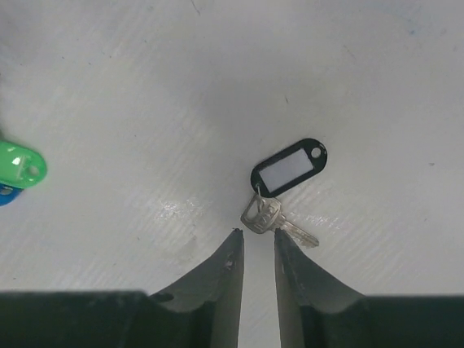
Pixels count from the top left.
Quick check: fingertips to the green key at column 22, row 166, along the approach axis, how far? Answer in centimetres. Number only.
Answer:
4.3
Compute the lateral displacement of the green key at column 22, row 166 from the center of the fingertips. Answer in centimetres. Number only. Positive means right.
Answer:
-13.0
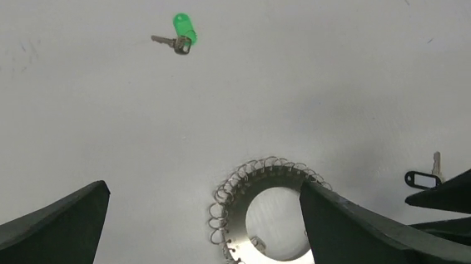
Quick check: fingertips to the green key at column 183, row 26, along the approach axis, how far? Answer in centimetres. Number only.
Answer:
31.6
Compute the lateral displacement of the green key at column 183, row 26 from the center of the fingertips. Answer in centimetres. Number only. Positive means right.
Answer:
-2.9
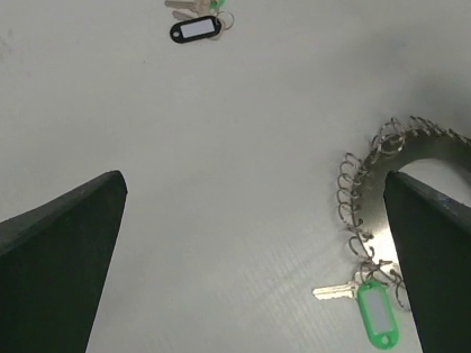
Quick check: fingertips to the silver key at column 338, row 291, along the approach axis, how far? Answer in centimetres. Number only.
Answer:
3.4
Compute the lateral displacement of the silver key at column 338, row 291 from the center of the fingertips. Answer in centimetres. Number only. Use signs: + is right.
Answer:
+6.3
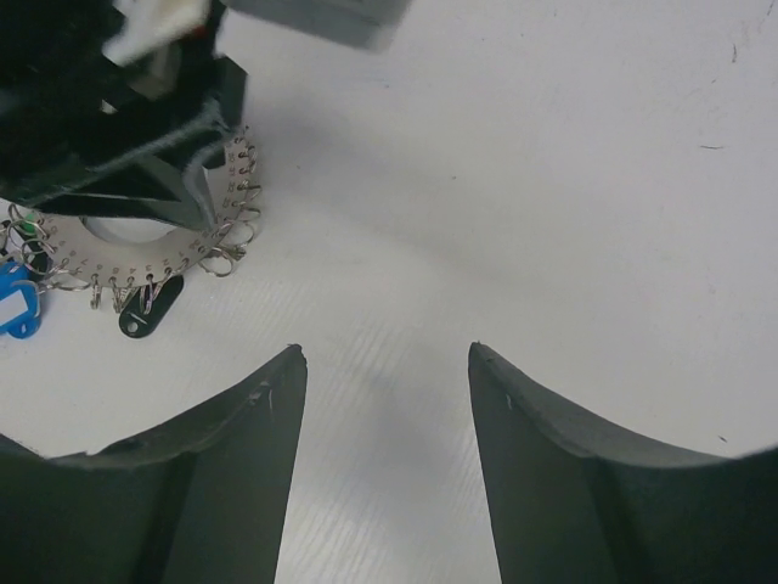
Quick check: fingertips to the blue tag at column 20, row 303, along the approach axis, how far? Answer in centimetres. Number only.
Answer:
9.8
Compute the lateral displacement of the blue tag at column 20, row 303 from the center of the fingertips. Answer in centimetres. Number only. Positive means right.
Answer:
-22.5
